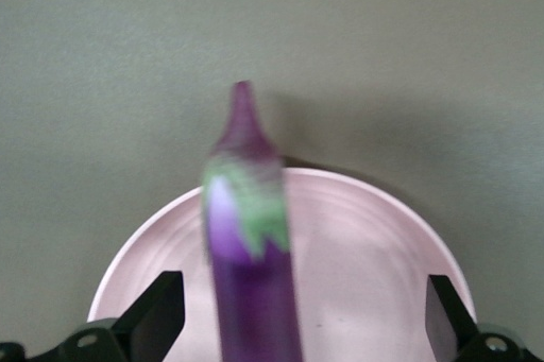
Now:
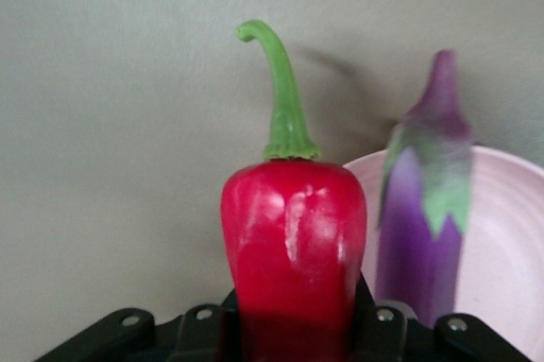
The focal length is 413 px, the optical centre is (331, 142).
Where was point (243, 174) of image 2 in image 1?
moved
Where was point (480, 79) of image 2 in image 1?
[314, 105]
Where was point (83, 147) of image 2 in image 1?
out of view
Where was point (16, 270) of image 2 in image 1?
out of view
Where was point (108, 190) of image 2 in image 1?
out of view
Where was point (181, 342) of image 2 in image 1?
on the gripper
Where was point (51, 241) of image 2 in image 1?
out of view
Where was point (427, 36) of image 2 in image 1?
[259, 71]
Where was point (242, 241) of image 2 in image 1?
moved
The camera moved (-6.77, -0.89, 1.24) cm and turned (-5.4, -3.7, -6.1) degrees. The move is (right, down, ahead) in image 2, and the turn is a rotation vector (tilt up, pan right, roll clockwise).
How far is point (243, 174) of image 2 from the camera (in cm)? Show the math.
In image 1: it moved, so can't triangulate
Depth ~ 11.6 cm
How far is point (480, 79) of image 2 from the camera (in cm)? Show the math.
In image 1: (314, 105)
Lens distortion: small
Without the rotation = (314, 105) rotated by (5.4, 3.7, 6.1) degrees = (347, 65)
Shift in x = 347 - 480 = -133 px
Pixels from centre = 347 - 331 = 16 px
Depth = (focal length * move right - pixels from centre * move ahead) / shift = (413 * (-6.77) - 16 * 1.24) / (-133) = (-2796.01 - 19.84) / (-133) = -2815.85 / (-133) = 21.2 cm
